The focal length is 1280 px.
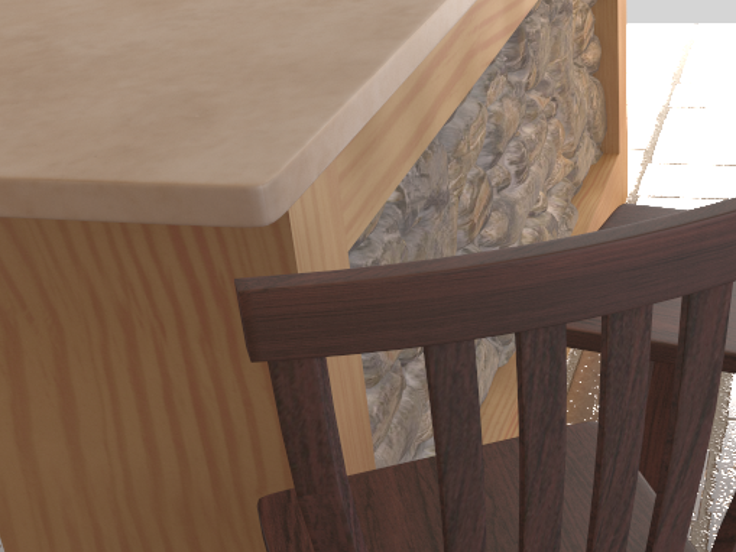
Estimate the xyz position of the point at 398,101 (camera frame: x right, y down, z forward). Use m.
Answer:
(0.04, -0.24, 1.82)

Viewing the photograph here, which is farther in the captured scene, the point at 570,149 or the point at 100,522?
the point at 570,149

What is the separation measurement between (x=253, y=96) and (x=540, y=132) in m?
1.79

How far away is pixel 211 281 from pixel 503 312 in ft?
2.75

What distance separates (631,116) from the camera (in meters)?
4.68

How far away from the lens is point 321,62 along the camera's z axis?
52.8 inches

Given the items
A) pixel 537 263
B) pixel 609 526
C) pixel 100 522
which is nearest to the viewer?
pixel 537 263

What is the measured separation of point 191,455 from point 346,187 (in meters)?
0.41

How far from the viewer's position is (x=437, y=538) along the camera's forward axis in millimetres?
1256

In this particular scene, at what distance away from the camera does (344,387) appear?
167 cm

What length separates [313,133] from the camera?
1.15 metres

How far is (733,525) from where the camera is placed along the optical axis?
0.96 meters

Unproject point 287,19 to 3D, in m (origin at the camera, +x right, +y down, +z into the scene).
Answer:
(-0.09, -0.29, 1.50)

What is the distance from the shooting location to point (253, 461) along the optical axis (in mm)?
1661

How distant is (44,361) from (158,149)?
631mm

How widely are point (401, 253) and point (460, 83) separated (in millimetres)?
320

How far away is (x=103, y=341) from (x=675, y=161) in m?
2.99

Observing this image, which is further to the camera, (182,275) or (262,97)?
(182,275)

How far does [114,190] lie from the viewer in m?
1.10

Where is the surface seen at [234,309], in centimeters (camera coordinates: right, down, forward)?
(-16, 4, 156)

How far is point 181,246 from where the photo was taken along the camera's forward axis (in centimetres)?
154

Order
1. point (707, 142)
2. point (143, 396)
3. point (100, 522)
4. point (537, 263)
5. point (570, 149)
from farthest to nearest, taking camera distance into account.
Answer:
point (707, 142) → point (570, 149) → point (100, 522) → point (143, 396) → point (537, 263)

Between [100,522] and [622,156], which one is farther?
[622,156]
